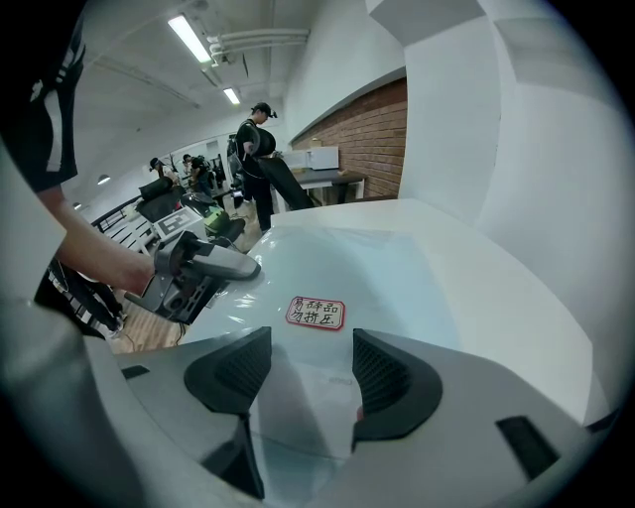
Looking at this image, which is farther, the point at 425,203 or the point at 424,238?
the point at 425,203

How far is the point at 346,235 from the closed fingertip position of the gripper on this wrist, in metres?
0.172

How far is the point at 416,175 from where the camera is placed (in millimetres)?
535

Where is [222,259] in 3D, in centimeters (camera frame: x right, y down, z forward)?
(-11.0, 0.6, 16.2)

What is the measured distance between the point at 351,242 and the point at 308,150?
1952 mm

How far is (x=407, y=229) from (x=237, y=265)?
0.380 meters

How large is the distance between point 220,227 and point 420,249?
128.4 centimetres

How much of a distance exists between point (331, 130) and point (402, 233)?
6.409ft

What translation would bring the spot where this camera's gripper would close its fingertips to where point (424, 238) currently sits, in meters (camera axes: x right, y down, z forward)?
(0.262, -0.091, 0.199)

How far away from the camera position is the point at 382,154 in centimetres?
93.3

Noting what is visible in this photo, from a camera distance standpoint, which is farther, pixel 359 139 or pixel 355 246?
pixel 359 139

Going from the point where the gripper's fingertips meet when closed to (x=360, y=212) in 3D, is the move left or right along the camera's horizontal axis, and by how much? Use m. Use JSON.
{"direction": "right", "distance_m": 0.146}

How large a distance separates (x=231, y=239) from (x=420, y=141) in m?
1.348

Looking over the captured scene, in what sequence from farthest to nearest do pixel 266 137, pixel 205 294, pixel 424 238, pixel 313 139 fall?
pixel 313 139 > pixel 266 137 > pixel 424 238 > pixel 205 294

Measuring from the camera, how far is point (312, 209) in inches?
18.88

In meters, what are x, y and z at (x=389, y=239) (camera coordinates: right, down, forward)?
(0.120, -0.025, 0.229)

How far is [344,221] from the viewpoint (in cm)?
39.5

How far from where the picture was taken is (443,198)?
1.453 ft

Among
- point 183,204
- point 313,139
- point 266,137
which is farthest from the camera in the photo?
point 313,139

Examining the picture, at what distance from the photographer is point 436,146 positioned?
39.5 centimetres

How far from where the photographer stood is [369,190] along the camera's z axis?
1223mm

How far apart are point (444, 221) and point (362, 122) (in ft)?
3.900

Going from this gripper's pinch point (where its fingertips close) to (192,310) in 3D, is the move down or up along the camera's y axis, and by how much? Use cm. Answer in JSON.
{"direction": "down", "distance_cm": 2.8}

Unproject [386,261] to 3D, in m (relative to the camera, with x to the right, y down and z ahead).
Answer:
(0.092, 0.009, 0.184)

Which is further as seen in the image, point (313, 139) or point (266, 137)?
point (313, 139)

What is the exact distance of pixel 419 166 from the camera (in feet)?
1.660

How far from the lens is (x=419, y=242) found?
29.2cm
